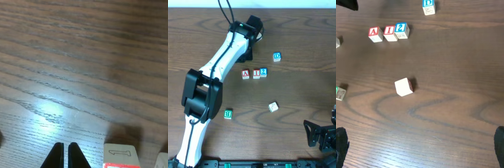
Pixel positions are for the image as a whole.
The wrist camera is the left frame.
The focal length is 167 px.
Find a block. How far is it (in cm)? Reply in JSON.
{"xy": [121, 164], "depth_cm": 13.5}
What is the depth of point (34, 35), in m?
0.153
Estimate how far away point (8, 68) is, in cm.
16.8
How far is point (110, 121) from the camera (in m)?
0.158
